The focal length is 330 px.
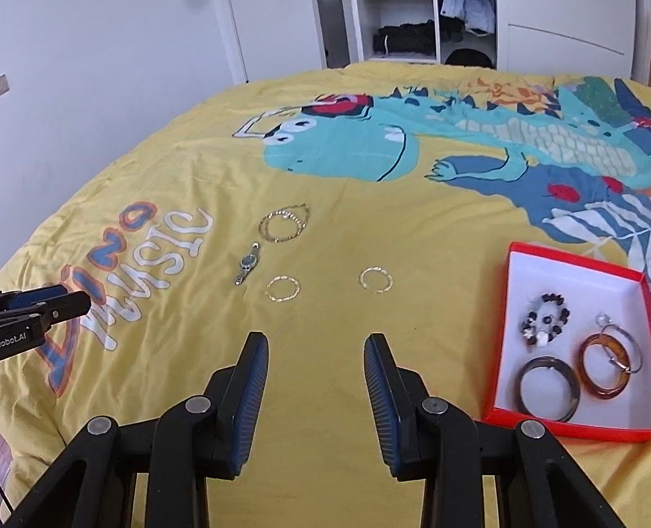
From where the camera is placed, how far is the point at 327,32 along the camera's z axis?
5.290ft

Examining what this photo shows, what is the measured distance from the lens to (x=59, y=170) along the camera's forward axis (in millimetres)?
1138

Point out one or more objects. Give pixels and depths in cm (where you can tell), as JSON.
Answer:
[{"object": "chain bracelet", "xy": [285, 222]}, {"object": "beaded bracelet", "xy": [545, 318]}, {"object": "dark bangle", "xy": [548, 389]}, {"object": "wristwatch", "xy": [247, 263], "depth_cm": 43.8}, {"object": "amber bangle", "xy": [606, 371]}]

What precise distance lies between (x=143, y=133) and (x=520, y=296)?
1936 mm

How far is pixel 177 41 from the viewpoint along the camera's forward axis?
1.608 metres

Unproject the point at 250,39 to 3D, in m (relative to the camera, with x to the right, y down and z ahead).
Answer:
(-0.512, -1.561, 1.904)

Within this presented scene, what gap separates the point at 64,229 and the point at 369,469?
0.776m

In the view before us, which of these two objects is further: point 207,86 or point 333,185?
point 207,86

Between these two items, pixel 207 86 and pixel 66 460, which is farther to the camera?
pixel 207 86

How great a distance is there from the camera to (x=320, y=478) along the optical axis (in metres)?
0.234

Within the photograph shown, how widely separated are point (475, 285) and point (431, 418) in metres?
0.313

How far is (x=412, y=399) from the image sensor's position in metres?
0.086

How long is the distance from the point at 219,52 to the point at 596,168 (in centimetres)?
241.0

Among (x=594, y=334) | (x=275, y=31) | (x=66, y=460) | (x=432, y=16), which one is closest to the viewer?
(x=66, y=460)

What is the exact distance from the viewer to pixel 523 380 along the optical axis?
0.872 feet

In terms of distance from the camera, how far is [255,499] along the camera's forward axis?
22.3 cm

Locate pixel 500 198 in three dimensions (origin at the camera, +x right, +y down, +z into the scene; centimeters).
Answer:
(26.4, -9.7, 44.8)

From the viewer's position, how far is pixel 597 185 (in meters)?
0.438
